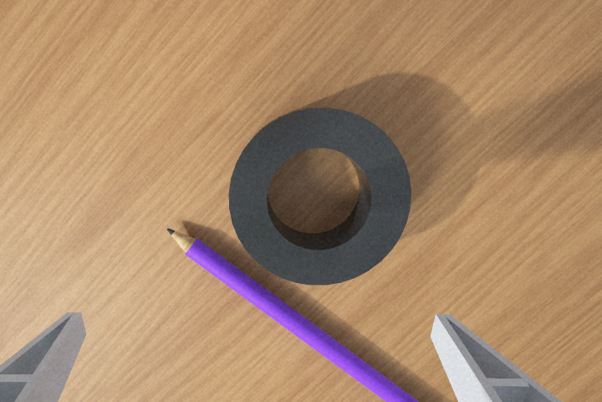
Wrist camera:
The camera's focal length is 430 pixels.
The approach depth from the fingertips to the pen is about 4.0cm.
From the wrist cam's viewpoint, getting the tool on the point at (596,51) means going up.
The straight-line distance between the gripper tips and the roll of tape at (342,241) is 4.6cm.
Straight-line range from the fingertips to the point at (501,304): 10.4cm.
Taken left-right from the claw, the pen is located 1.2cm to the right.
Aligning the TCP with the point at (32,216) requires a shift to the left.
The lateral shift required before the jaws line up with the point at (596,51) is 10.7cm to the right.
